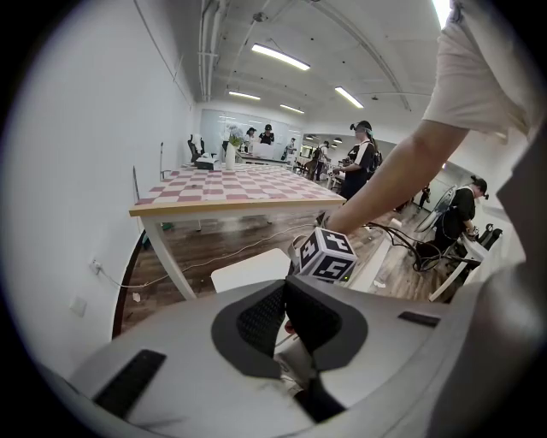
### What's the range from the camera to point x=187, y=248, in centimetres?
102.5cm

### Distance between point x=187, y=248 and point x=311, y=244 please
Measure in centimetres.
124.0cm

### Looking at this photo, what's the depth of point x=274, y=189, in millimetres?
628mm

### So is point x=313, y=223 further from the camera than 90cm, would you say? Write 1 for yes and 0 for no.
1

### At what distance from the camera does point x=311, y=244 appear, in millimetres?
214mm

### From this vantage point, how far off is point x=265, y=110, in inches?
150.9in

